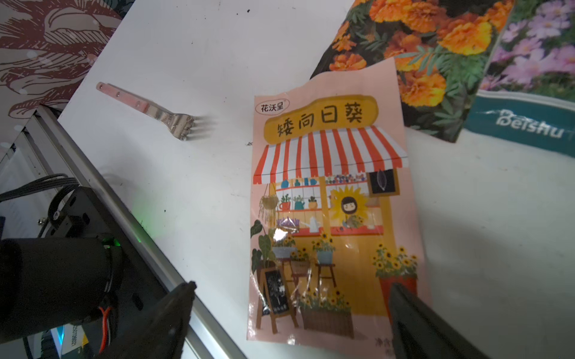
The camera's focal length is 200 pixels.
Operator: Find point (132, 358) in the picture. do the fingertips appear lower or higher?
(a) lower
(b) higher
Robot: (b) higher
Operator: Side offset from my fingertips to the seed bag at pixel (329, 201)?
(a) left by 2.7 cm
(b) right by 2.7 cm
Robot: (b) right by 2.7 cm
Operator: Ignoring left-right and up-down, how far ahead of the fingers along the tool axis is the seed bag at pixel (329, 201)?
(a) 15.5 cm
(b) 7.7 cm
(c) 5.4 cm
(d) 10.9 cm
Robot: (c) 5.4 cm
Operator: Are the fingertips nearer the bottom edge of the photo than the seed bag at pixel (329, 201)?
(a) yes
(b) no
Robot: (a) yes
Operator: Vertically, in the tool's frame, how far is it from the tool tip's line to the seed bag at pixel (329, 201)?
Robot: up by 1.3 cm
